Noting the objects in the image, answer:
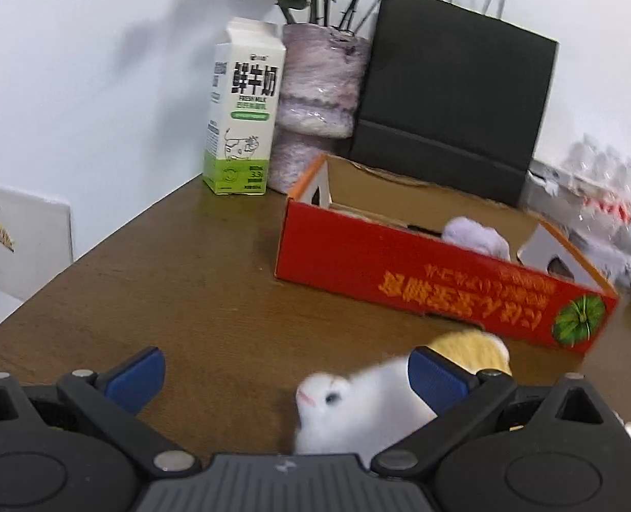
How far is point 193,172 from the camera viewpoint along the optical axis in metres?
0.655

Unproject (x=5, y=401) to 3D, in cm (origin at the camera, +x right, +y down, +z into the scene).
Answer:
(-7.6, 3.7, 6.6)

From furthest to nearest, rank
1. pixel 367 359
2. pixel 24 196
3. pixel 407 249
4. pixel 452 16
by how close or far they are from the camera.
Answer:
1. pixel 24 196
2. pixel 452 16
3. pixel 407 249
4. pixel 367 359

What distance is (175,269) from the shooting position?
306 millimetres

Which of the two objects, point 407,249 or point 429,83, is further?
point 429,83

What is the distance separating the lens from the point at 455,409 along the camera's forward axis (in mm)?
79

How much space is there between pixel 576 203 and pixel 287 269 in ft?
1.507

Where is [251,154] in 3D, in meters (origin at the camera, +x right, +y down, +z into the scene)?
(-0.082, -0.132, 0.477)

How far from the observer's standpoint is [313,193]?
396 millimetres

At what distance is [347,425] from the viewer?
0.141 m

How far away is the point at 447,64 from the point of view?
44.2cm

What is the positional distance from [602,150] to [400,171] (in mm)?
433

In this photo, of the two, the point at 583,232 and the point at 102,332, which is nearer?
the point at 102,332

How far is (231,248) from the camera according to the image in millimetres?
359

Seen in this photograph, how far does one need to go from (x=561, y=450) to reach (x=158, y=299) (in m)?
0.264

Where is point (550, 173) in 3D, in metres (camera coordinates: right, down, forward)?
(0.354, -0.122, 0.484)

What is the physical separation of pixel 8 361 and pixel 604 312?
1.553 ft

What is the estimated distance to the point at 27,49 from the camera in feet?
1.847

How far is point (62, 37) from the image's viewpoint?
0.554m

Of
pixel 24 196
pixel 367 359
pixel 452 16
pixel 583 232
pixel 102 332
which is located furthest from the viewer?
pixel 24 196

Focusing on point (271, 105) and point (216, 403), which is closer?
point (216, 403)

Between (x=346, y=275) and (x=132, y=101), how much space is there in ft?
1.832

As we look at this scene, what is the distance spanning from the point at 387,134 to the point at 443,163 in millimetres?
86
